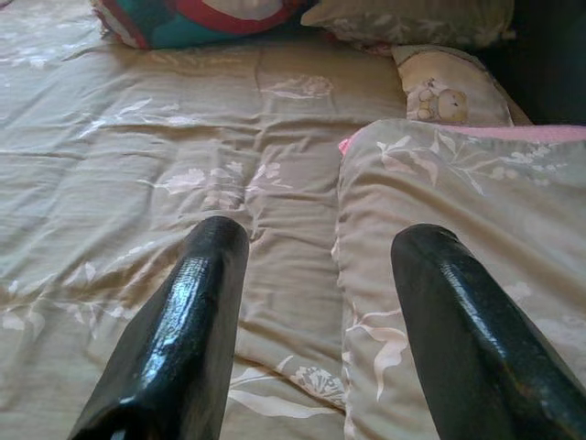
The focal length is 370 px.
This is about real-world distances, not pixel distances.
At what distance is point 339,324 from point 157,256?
23.3 centimetres

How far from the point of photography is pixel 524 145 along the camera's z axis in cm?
43.9

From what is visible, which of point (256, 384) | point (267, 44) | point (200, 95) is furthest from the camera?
point (267, 44)

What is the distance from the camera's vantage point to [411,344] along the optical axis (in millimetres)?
96

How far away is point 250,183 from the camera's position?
0.55 m

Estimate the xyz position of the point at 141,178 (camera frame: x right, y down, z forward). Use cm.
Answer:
(-22.7, -6.0, 55.0)

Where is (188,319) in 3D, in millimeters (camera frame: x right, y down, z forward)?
(-18, 17, 61)

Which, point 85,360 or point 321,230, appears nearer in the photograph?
point 85,360

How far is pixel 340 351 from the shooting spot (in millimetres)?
361

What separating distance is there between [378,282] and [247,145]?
0.36 m

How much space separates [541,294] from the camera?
296 millimetres

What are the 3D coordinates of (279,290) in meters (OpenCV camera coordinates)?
(-0.016, 0.082, 0.421)

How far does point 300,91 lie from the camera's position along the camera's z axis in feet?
2.31

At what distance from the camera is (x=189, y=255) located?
78 millimetres

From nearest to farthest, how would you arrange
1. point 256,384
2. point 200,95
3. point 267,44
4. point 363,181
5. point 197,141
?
point 256,384
point 363,181
point 197,141
point 200,95
point 267,44

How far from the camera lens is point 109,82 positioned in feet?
2.35

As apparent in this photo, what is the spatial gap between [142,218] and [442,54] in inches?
24.33

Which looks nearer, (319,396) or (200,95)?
(319,396)

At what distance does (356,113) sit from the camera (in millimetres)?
656

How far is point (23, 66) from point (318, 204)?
0.69 meters

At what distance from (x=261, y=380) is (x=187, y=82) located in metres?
0.59

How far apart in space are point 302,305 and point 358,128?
348 mm

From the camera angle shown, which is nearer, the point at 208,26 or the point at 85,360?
the point at 85,360
